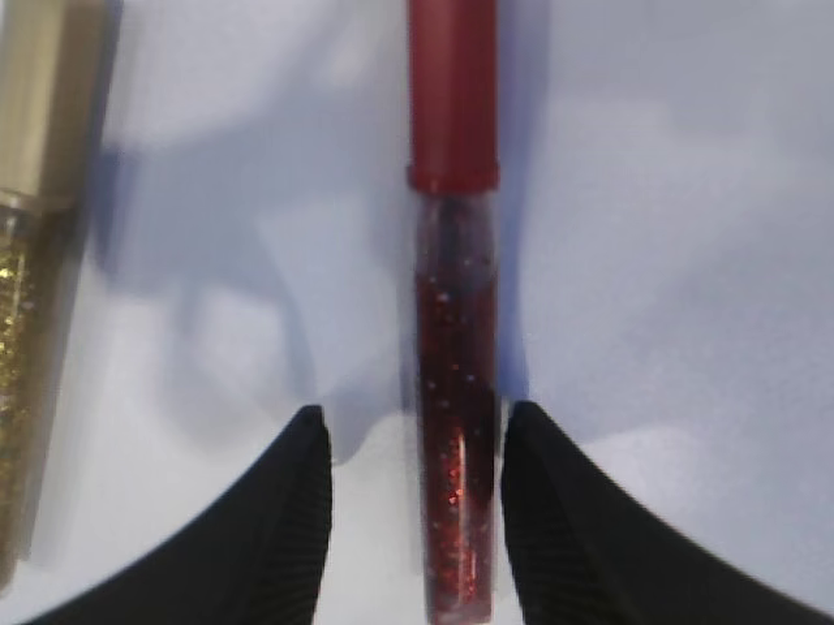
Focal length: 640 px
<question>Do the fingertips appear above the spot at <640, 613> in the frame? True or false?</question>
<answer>True.</answer>
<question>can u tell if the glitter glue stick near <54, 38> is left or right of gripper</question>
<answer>For the glitter glue stick near <54, 38>, it's left.</answer>
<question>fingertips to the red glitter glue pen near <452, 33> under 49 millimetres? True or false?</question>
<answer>False.</answer>
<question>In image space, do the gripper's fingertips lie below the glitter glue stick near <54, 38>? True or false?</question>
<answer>True.</answer>
